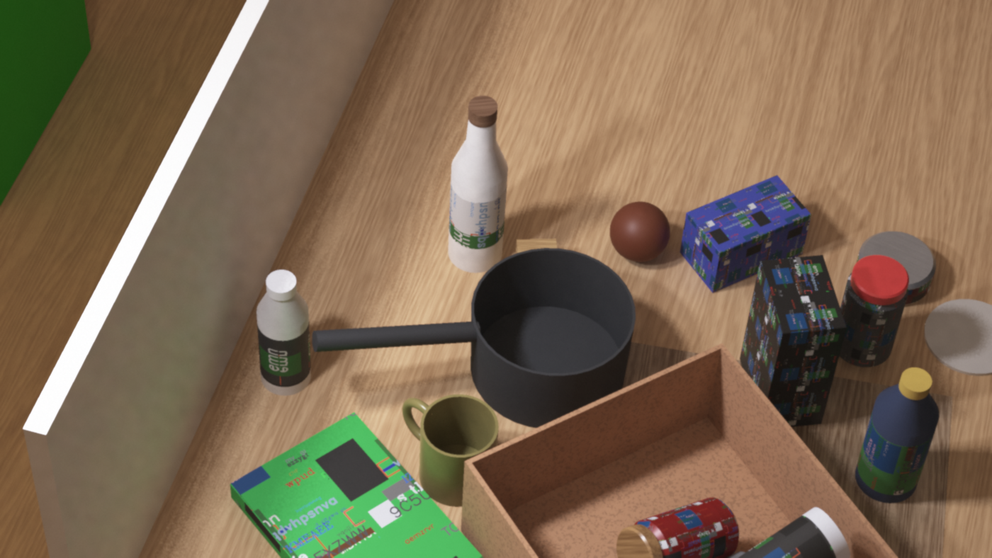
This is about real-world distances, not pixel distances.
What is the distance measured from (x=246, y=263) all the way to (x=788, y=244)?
59.6 cm

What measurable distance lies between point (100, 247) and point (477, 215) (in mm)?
1447

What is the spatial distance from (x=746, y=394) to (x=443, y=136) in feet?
1.79

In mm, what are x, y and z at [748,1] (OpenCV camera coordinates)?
(312, -343, 2728)

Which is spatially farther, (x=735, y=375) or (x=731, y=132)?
(x=731, y=132)

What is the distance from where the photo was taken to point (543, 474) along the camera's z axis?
2.21 m

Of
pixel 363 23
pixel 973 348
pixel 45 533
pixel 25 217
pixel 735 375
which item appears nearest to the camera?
pixel 45 533

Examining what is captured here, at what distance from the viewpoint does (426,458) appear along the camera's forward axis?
2193 millimetres

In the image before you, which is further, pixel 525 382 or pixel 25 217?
pixel 25 217

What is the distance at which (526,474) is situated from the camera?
7.181ft

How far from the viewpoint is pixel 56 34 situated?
3.76 metres

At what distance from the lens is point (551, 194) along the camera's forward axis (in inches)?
98.70

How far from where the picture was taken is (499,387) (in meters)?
2.27

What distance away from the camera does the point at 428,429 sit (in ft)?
7.29

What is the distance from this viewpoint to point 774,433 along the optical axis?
2185 mm

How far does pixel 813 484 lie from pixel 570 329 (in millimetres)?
352

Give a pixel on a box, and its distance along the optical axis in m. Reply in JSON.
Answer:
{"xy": [793, 337], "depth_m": 2.188}

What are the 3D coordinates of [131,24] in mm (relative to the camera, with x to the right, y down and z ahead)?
(-660, -461, 3998)
